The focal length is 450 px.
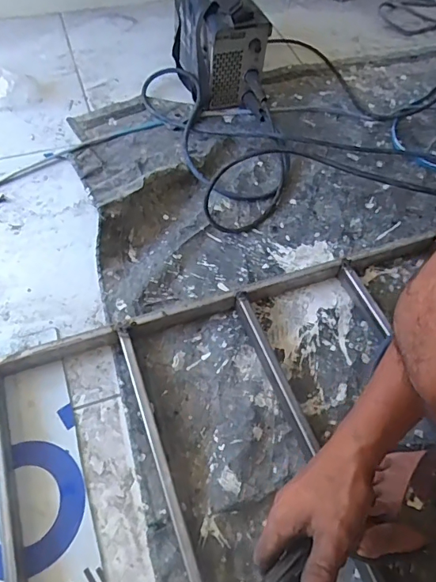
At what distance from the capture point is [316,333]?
662 mm

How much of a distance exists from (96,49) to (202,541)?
39.50 inches

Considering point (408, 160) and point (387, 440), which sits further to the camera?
point (408, 160)

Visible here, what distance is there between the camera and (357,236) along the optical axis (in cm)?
76.4

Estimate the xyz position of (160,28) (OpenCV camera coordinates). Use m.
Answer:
(-0.139, -0.632, 1.050)

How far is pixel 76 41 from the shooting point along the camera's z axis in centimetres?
101.0

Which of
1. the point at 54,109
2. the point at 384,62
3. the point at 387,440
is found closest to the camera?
the point at 387,440

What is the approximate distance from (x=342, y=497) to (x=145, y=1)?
1.191m

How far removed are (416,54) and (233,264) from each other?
782 millimetres

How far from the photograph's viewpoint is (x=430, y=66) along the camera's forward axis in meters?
1.044

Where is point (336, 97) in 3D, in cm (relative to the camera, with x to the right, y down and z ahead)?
(25.5, -41.7, 95.0)

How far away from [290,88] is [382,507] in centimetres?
81.5

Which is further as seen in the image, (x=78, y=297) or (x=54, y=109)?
(x=54, y=109)

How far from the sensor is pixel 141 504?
53.6cm

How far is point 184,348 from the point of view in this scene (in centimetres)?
63.8

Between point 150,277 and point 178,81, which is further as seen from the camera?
point 178,81

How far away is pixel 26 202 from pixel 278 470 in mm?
586

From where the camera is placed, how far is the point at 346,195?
2.644 ft

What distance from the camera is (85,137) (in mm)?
851

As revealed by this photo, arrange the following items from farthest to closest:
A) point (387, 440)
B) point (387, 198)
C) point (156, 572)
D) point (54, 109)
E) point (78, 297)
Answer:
1. point (54, 109)
2. point (387, 198)
3. point (78, 297)
4. point (156, 572)
5. point (387, 440)

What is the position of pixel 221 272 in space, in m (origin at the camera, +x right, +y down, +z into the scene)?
(0.005, -0.030, 0.715)

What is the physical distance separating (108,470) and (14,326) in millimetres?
246

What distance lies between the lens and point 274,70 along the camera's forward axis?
0.994 metres
